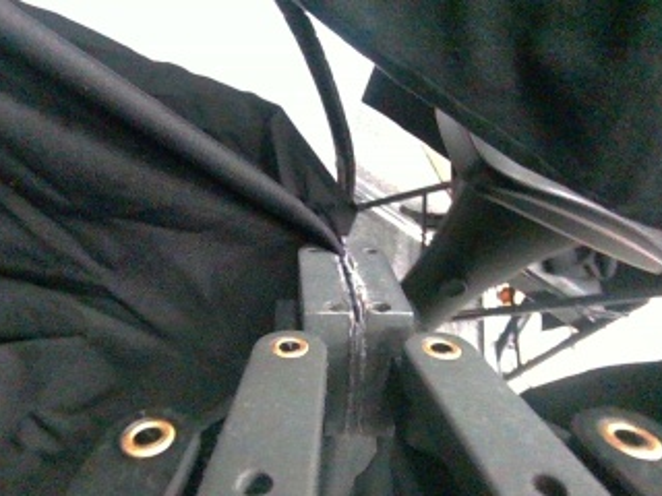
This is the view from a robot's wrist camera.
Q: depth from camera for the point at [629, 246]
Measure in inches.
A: I'd estimate 13.6 in.
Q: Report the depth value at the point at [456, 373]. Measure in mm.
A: Estimated at 70 mm.
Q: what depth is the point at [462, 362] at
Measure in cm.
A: 7.3 cm, roughly.
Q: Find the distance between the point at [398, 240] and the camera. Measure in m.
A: About 1.342 m from the camera.
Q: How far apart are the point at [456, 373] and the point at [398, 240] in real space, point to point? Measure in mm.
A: I'd say 1285 mm.
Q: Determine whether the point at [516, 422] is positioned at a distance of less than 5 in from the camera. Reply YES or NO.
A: YES
